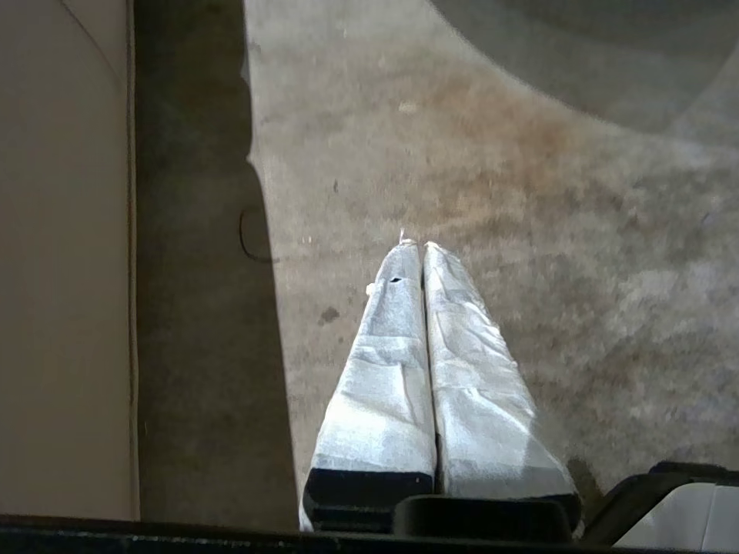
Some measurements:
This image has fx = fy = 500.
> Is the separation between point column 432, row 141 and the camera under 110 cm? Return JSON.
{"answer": true}
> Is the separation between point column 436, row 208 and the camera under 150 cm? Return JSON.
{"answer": true}
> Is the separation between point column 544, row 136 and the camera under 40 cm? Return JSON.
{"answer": false}
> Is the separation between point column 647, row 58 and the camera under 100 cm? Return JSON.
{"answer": true}
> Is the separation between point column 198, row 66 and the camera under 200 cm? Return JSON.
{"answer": true}
